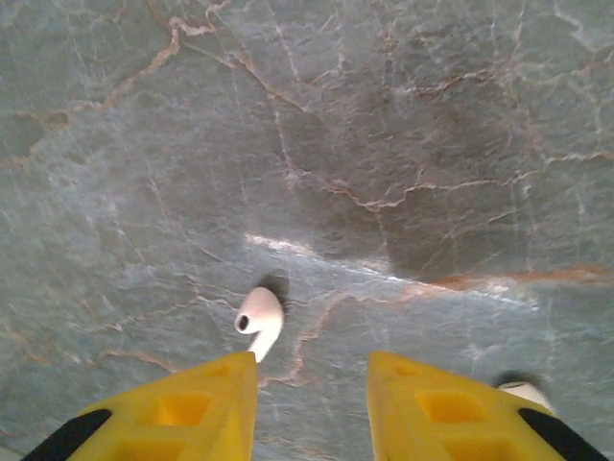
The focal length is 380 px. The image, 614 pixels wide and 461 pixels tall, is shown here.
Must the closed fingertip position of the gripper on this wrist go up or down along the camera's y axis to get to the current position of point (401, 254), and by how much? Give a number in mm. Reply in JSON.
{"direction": "up", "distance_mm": 27}

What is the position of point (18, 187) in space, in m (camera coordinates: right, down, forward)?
(-0.117, -0.016, 0.149)

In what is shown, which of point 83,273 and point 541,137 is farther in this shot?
point 83,273

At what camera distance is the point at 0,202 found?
0.508 feet

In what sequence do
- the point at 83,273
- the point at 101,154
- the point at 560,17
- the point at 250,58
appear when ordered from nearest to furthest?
the point at 560,17 < the point at 250,58 < the point at 101,154 < the point at 83,273

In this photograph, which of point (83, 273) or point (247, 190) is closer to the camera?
point (247, 190)

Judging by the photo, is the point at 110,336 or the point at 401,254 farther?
the point at 110,336

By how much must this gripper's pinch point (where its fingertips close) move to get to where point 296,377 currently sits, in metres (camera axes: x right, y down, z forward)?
(-0.006, 0.022, 0.048)

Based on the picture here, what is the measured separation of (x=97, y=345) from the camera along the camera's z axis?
0.171 m

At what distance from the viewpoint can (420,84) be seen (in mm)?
94

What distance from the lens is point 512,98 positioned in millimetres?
89

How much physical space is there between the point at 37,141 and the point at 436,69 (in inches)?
5.49

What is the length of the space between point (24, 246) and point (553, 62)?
0.656ft

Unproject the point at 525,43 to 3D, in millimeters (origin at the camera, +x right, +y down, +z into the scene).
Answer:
(49, -42, 85)

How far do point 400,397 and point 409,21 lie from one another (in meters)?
0.084

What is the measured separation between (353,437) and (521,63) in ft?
0.448

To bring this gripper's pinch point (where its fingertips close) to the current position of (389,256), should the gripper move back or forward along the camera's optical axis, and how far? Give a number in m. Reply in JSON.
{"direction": "forward", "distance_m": 0.020}

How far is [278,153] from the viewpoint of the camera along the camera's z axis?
0.112 meters

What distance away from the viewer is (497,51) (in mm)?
87

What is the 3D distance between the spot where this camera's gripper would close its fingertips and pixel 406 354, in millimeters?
44

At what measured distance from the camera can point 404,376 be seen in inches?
3.00

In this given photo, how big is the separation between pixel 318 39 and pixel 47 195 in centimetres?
12.1

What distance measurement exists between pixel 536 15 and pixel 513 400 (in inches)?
3.17

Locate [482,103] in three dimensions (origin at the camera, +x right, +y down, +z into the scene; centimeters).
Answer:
(4.2, -3.1, 9.2)

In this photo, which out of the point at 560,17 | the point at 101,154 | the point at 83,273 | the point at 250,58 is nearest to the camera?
the point at 560,17

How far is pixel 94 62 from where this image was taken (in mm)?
119

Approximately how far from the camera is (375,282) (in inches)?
4.64
